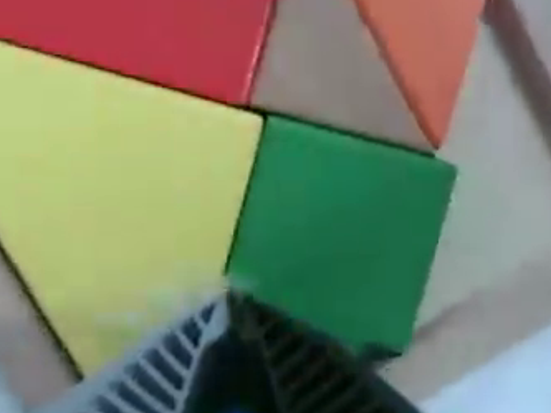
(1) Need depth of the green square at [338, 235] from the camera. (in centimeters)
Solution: 12.5 cm.
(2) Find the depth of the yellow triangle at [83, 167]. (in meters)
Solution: 0.119 m.
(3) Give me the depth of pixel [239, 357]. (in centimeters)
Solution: 12.2 cm.
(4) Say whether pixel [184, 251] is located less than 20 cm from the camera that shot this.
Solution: Yes.
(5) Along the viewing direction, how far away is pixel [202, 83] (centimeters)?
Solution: 12.0 cm.
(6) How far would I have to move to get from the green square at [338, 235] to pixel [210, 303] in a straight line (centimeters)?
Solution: 2.4 cm.
